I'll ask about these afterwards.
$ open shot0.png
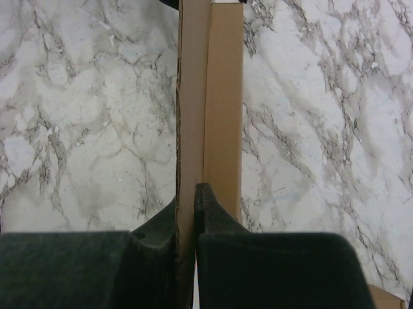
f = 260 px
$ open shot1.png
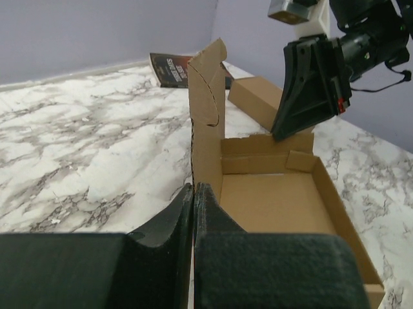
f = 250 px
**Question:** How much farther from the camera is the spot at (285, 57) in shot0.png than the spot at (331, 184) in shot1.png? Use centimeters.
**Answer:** 9.1 cm

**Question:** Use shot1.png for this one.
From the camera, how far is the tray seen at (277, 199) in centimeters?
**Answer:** 31.0 cm

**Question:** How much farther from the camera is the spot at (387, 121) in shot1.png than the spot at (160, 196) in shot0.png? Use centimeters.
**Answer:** 28.7 cm

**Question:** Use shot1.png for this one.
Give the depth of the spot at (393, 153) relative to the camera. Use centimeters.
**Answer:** 57.0 cm

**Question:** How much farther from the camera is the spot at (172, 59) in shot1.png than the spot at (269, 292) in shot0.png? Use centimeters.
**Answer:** 64.2 cm

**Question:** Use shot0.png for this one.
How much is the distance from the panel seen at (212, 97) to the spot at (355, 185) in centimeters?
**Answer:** 25.4 cm

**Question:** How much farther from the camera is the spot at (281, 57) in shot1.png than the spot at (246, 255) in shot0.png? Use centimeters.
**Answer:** 69.9 cm

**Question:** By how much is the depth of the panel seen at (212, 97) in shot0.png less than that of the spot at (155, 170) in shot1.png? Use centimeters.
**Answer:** 14.6 cm

